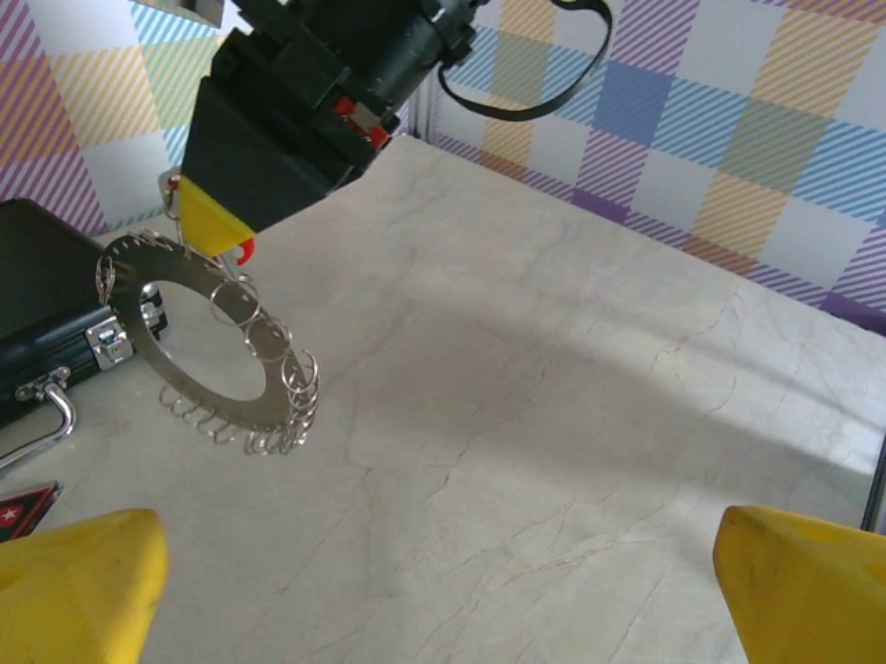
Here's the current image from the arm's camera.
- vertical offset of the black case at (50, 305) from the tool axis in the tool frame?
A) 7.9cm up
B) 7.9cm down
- B)
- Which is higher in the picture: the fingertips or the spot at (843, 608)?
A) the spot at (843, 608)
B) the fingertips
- B)
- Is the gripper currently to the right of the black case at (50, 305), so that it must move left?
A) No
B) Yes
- B)
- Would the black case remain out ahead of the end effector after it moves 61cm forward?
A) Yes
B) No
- B)
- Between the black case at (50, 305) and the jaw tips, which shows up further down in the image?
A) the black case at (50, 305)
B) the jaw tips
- B)
